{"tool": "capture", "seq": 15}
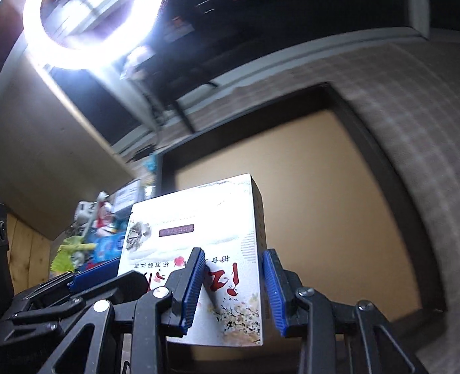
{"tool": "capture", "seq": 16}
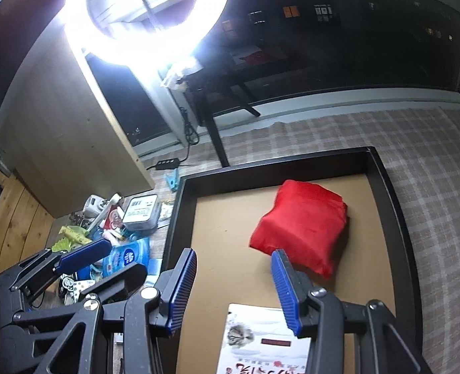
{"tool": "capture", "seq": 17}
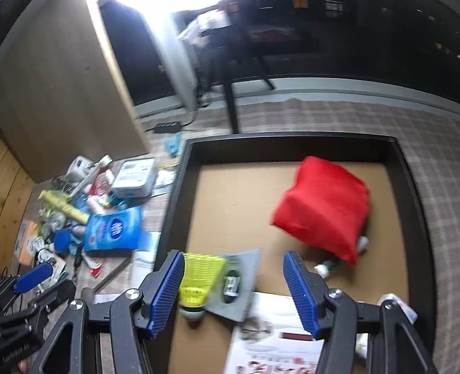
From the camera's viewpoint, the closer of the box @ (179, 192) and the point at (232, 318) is the point at (232, 318).
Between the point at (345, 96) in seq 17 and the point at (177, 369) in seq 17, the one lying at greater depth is the point at (345, 96) in seq 17.
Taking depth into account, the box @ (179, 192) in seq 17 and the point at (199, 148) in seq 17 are 8.2 centimeters apart.
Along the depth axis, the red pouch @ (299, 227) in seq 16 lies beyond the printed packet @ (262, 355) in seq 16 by 6.3 centimeters.
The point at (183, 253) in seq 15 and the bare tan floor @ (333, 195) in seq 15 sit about 19.8 centimeters from each other.
